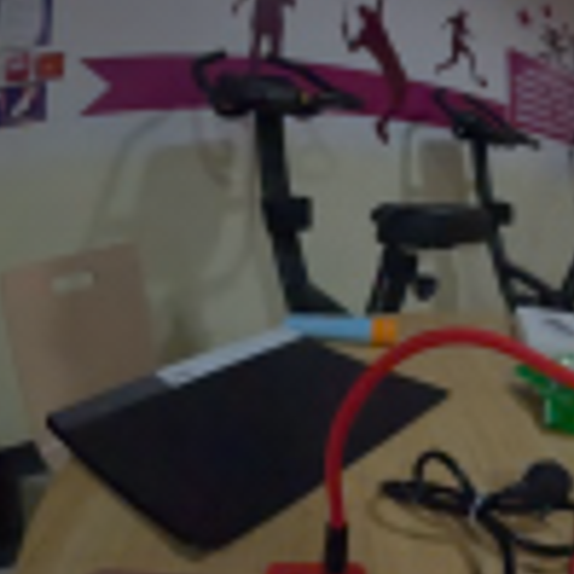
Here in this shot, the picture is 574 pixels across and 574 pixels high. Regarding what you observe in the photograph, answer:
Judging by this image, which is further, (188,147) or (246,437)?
(188,147)

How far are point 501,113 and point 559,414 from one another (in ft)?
8.361

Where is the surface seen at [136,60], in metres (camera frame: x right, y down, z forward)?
(-0.537, -0.853, 1.658)

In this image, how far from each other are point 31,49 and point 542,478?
1.874 m

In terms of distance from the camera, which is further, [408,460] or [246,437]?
[246,437]

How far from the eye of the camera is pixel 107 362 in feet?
3.956

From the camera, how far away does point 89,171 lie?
1673mm

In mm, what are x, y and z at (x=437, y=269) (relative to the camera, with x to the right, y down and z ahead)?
(753, -110, 2497)

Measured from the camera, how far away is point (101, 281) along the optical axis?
3.911 feet

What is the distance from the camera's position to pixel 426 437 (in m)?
0.401

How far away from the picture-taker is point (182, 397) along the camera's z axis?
466mm

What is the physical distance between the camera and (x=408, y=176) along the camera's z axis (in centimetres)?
230.9

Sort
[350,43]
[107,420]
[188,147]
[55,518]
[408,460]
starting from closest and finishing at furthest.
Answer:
[55,518]
[408,460]
[107,420]
[188,147]
[350,43]

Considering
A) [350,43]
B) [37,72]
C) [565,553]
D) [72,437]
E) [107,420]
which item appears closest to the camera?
[565,553]

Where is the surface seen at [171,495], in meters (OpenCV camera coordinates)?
(-0.082, 0.140, 0.322)

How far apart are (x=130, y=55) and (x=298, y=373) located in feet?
5.206

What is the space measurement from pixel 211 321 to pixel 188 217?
1.398ft

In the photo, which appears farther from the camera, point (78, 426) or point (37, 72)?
point (37, 72)

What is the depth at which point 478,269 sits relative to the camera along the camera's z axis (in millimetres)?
2611

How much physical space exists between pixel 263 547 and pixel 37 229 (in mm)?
1642

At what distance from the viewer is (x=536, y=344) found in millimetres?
567

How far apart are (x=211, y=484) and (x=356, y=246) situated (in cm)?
197.5

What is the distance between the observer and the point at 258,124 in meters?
1.559
